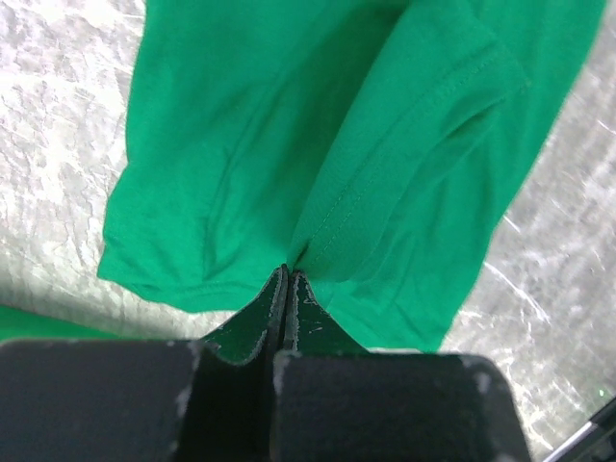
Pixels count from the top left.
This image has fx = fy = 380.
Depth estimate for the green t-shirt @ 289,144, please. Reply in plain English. That's 21.1cm.
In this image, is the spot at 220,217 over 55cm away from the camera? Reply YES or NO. NO.
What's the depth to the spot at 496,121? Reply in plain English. It's roughly 20.7cm from the lens.
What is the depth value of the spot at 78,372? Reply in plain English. About 3.2cm.
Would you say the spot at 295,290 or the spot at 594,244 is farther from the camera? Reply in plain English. I'd go with the spot at 594,244.
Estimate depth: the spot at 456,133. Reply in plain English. Somewhere near 19.4cm.
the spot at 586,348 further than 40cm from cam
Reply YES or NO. NO.
